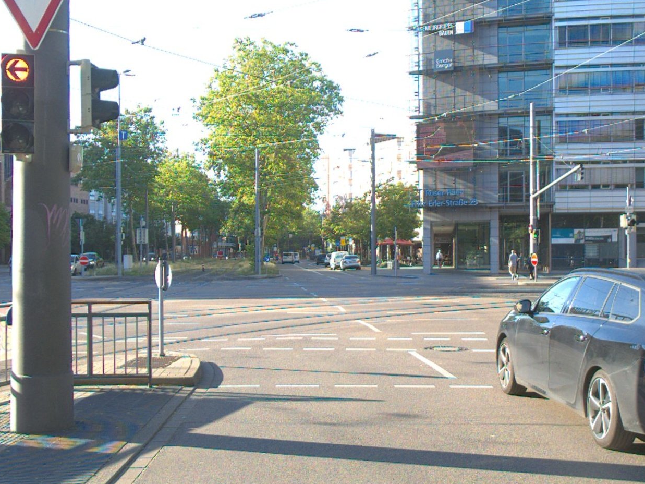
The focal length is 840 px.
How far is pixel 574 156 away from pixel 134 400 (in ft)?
182

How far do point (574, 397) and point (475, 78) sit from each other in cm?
5810

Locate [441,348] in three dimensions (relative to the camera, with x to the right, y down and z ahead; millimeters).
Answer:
(2020, 1726, 14215)

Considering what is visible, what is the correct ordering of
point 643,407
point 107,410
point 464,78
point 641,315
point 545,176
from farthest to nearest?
1. point 545,176
2. point 464,78
3. point 107,410
4. point 641,315
5. point 643,407

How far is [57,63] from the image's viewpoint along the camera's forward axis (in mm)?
7378

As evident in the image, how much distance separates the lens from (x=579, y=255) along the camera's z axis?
6198 cm

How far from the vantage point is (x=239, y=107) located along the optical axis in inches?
2646

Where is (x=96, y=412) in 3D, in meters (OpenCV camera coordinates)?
(-2.21, 1.58, 8.25)

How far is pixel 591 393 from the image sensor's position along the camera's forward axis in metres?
7.24

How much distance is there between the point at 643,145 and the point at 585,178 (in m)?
4.53

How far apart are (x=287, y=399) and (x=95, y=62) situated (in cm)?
390

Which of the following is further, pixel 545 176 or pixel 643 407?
pixel 545 176

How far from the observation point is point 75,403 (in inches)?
343

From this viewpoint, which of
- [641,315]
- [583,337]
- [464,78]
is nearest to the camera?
[641,315]

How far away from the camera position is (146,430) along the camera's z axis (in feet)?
24.6

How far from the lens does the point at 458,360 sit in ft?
41.4

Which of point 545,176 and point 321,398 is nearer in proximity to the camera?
point 321,398

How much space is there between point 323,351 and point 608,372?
23.7ft

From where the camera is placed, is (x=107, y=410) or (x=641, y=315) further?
(x=107, y=410)

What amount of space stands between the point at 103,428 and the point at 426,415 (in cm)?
304

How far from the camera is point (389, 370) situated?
11.5 metres

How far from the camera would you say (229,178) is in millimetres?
73379

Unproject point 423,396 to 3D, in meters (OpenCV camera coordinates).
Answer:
(1.11, 1.62, 9.24)
